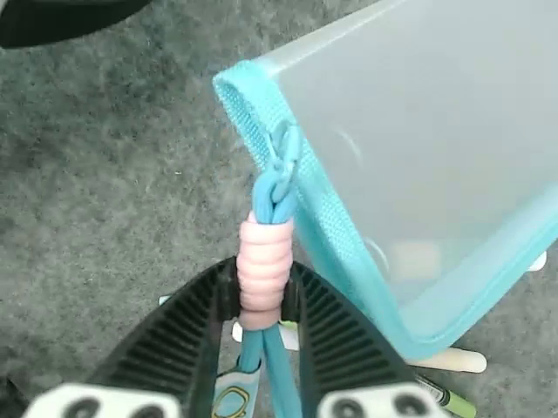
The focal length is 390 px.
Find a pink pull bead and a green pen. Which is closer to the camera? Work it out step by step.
Pink pull bead: pixel (264, 260), depth: about 12.3 cm
Green pen: pixel (452, 402), depth: about 22.2 cm
Depths: 12.3 < 22.2
Closer to the camera: pink pull bead
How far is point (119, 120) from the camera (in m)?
0.186
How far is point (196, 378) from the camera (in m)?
0.084
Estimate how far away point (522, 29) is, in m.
0.202
